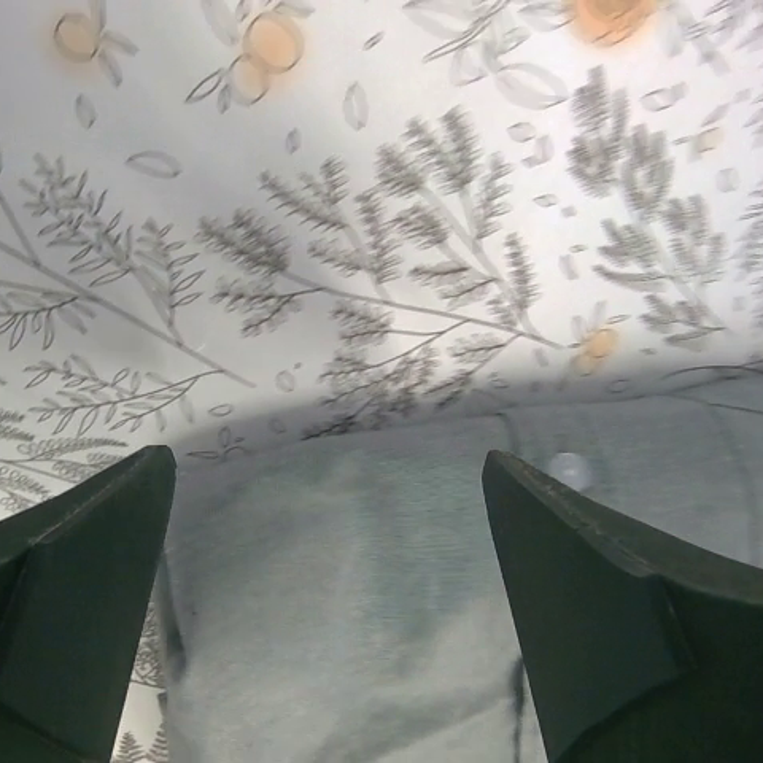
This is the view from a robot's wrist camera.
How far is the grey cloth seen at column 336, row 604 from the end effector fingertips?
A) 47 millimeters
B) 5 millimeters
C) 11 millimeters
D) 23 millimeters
A
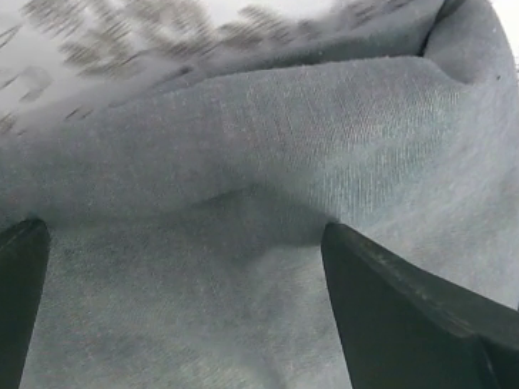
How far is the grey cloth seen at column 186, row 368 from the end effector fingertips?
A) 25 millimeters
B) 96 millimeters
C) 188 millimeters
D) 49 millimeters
D
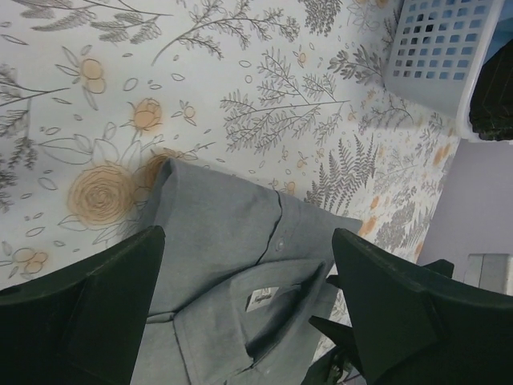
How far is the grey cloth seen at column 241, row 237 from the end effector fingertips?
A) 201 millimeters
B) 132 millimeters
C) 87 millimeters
C
